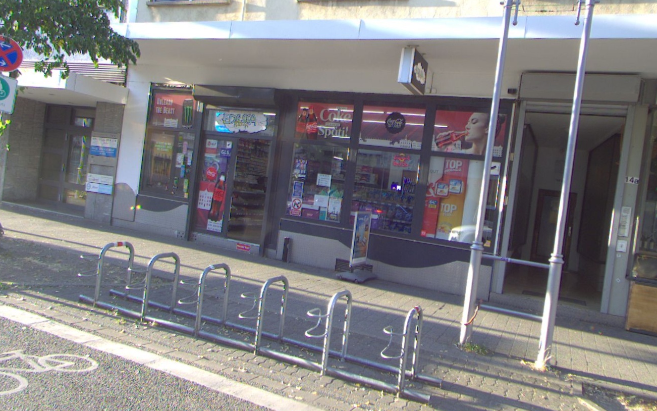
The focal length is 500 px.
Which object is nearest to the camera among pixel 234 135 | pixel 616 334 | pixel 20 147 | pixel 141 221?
pixel 616 334

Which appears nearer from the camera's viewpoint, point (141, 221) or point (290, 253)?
point (290, 253)

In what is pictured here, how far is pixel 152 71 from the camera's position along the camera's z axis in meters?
11.5

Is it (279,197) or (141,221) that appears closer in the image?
(279,197)

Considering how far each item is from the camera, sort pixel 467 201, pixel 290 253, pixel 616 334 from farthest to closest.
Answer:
pixel 290 253 > pixel 467 201 > pixel 616 334

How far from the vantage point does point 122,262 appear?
803cm

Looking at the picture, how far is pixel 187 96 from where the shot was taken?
11022mm

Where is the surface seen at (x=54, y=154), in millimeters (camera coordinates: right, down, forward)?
(-7546, -1360, 14096)

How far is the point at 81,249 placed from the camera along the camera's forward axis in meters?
8.72

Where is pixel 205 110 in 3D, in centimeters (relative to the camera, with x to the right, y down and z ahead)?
(-263, -195, 1080)

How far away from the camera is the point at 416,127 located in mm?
8760

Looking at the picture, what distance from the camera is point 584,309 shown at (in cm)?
761

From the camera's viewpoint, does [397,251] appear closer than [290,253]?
Yes

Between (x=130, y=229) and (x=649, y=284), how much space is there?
1030 centimetres

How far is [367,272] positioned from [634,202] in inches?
172

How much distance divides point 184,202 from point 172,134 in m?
1.49

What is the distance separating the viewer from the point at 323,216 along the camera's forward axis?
959cm

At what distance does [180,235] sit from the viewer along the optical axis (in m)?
11.0

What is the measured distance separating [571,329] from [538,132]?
5.05 metres

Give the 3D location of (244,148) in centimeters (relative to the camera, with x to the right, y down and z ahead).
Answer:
(-253, -167, 1532)

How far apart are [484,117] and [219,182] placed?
5568mm

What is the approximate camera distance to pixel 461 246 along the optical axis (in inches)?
330

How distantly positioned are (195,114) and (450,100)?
18.3ft
